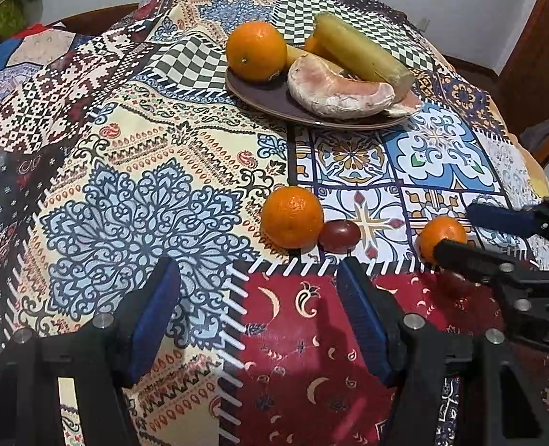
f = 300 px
Please tell me the depth of pixel (158, 140) as seen from the camera.
a: 38.5 cm
b: 11.2 cm
c: 20.7 cm
Answer:
c
Pixel (462, 281) and pixel (415, 348): which is further from the camera?
a: pixel (462, 281)
b: pixel (415, 348)
Answer:
a
Could you figure out which of pixel (380, 247) and pixel (107, 51) is farther away?
a: pixel (107, 51)
b: pixel (380, 247)
Answer:
a
Tell me how far into the scene pixel (278, 358) sits, measured from the camera.
a: 14.0 cm
b: 4.2 cm
c: 7.6 cm
d: 2.3 cm
Answer:
a
Along the viewing direction, how far away is pixel (324, 244)?
a: 34.0 cm
b: 17.7 cm
Answer:
b
